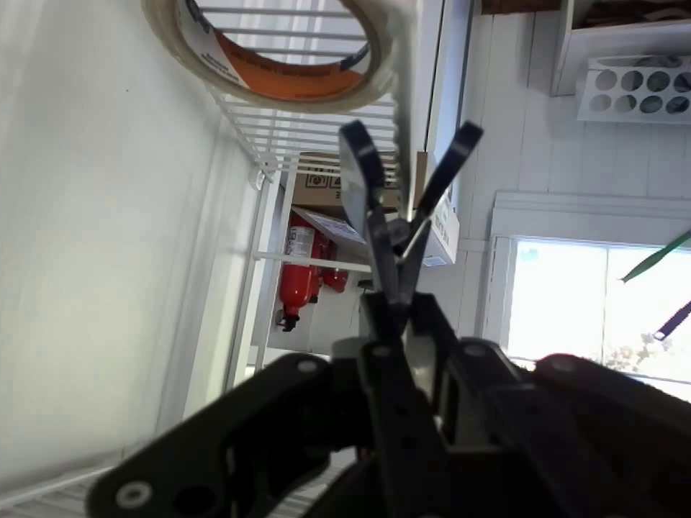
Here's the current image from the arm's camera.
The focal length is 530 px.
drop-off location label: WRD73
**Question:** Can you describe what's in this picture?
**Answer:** A dark gripper reaches up by a white wire shelf with a roll of tape near the top, with boxes, a red fire extinguisher and a bright window behind it.

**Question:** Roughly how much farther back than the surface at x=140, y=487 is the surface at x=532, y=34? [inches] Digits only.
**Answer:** 64.0

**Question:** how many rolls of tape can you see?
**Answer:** one

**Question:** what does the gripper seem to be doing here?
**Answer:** handling a roll of tape by the wire shelf

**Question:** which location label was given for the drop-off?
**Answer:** WRD73

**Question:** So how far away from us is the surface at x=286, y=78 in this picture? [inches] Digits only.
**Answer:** 8.9

